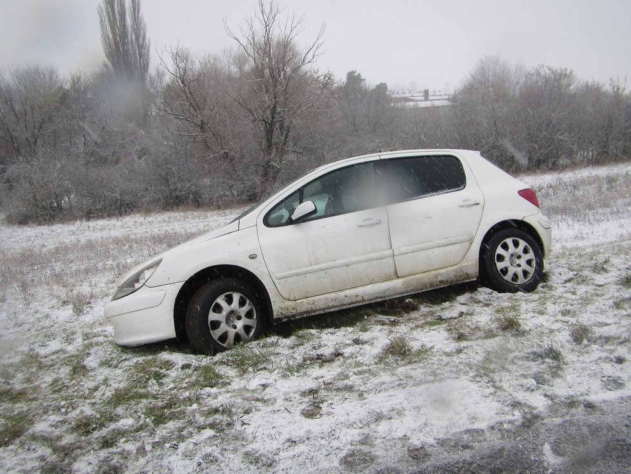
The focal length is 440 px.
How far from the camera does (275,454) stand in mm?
2340

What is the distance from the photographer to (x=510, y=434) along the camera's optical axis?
231 centimetres

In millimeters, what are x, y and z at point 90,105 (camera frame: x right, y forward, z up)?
(-15049, 29609, 8788)

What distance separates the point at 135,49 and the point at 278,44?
20182mm

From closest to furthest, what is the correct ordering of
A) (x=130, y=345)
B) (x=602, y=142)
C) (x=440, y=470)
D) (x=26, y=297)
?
(x=440, y=470), (x=130, y=345), (x=26, y=297), (x=602, y=142)

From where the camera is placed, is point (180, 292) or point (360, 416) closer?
point (360, 416)

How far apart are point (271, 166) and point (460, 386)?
63.6ft

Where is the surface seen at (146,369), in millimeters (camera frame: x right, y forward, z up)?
(-1365, 3580, -1073)

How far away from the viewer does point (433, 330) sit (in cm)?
378

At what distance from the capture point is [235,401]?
116 inches

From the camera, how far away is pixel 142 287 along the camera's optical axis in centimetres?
387

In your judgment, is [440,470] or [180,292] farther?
[180,292]

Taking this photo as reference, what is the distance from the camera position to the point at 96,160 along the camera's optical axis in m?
24.6

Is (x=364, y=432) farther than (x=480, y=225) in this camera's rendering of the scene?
No

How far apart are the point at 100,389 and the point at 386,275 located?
8.48ft

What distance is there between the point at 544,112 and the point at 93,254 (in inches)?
892

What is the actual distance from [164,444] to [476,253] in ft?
10.8

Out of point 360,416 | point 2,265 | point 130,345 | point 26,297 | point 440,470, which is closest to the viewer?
point 440,470

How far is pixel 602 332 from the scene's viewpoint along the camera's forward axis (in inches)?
127

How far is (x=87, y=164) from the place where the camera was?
21.9 metres

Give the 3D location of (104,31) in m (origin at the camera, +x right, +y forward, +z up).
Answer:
(-15.94, 33.47, 15.55)

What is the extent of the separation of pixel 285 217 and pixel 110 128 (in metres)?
27.6

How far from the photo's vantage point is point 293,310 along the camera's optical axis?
402 centimetres
